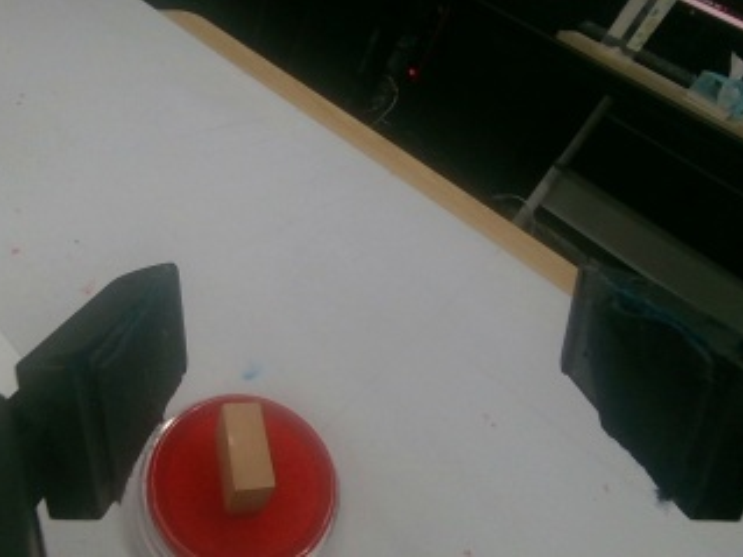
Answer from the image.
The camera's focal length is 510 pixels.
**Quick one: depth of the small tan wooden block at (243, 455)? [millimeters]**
182 mm.

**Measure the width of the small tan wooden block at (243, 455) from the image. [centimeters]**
1.7 cm.

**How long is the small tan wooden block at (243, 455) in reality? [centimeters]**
3.9 cm.

